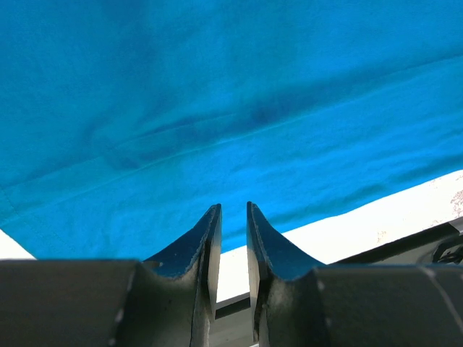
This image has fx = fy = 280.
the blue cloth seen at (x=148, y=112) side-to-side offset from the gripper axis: left: 4.4cm
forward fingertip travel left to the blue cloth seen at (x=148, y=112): 4.1cm
